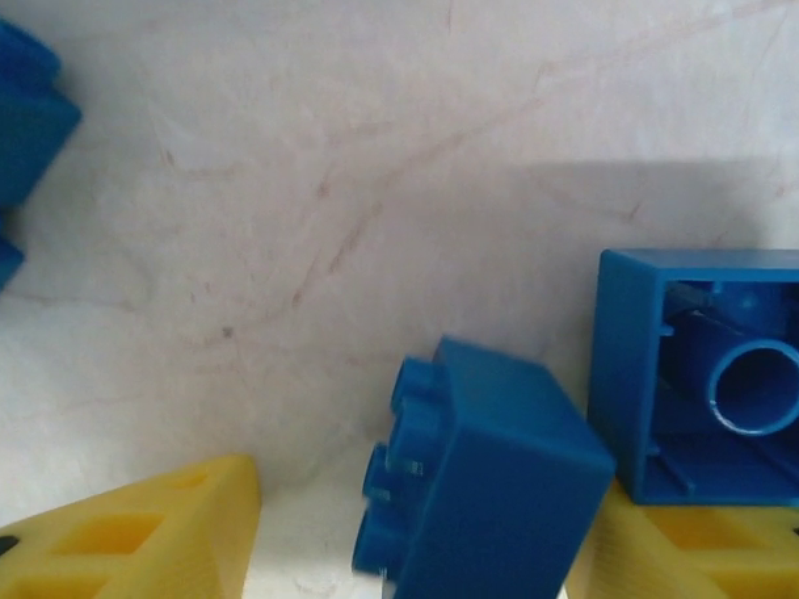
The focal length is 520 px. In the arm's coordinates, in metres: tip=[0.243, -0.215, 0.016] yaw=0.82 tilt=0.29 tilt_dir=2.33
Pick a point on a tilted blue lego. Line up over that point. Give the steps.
Tilted blue lego: pixel (478, 481)
Spot straight below the gripper: (402, 480)
Offset right in the image ≈ 0.008 m
Offset up in the image ≈ 0.019 m
Image right, in the arm's axes = (cos(yaw), sin(yaw)) = (cos(0.82), sin(0.82)) = (0.682, 0.731)
Image up, in the arm's axes = (-sin(yaw), cos(yaw)) = (-0.731, 0.682)
Move = offset right × image right + offset up × image up = 0.008 × (0.682, 0.731) + 0.019 × (-0.731, 0.682) = (-0.008, 0.019) m
New position = tip + move = (0.243, -0.215) + (-0.008, 0.019) = (0.235, -0.196) m
Length of the move = √((-0.008)² + 0.019²) = 0.021 m
Lined up already (within 0.02 m)? 0.021 ≥ 0.02, so no
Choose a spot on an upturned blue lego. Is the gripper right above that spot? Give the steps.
Upturned blue lego: pixel (714, 376)
Spot straight below the gripper: (402, 480)
Offset right in the image ≈ 0.039 m
Offset up in the image ≈ 0.028 m
Image right, in the arm's axes = (cos(yaw), sin(yaw)) = (cos(0.82), sin(0.82)) = (0.682, 0.731)
Image up, in the arm's axes = (-sin(yaw), cos(yaw)) = (-0.731, 0.682)
Move = offset right × image right + offset up × image up = 0.039 × (0.682, 0.731) + 0.028 × (-0.731, 0.682) = (0.006, 0.048) m
New position = tip + move = (0.243, -0.215) + (0.006, 0.048) = (0.249, -0.167) m
Length of the move = √(0.006² + 0.048²) = 0.048 m
Lined up (within 0.02 m)? 0.048 ≥ 0.02, so no
